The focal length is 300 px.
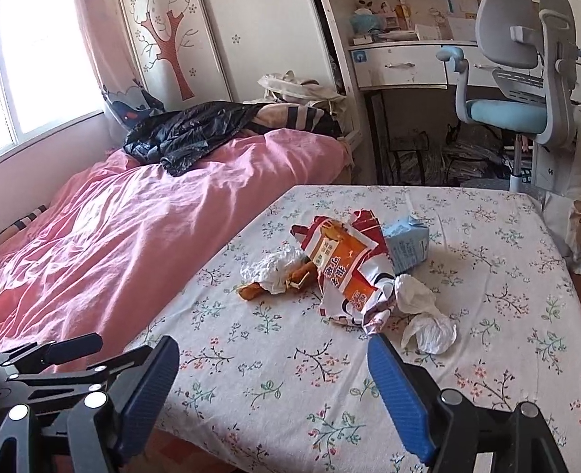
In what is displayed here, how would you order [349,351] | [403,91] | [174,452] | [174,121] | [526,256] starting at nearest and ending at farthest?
[349,351] < [526,256] < [174,452] < [174,121] < [403,91]

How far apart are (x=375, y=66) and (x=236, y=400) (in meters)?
1.345

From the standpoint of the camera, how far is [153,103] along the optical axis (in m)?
1.461

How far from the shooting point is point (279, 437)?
0.185m

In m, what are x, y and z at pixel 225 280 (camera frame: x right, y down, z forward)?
(-0.088, 0.060, 0.391)

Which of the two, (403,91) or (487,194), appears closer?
(487,194)

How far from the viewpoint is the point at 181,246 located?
17.48 inches

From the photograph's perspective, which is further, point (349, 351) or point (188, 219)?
point (188, 219)

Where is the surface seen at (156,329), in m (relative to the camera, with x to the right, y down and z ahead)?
(-0.162, 0.111, 0.319)

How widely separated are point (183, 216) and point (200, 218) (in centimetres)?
3.3

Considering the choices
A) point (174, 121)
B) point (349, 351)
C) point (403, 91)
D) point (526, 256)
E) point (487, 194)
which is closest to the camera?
point (349, 351)

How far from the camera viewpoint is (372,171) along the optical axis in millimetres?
1450

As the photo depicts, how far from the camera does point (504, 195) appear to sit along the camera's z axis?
426 mm

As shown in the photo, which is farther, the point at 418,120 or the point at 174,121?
the point at 418,120

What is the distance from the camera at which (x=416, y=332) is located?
0.238 meters

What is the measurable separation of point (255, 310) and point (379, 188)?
35.6 centimetres

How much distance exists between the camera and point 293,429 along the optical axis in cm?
19.0

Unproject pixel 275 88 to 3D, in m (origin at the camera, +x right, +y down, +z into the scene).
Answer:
(-0.058, -0.645, 1.169)

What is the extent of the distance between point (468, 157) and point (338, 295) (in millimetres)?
1464

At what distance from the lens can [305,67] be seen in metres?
1.222

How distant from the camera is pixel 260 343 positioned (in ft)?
0.920

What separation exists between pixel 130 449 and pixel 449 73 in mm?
1408

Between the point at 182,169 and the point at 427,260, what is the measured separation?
681 millimetres
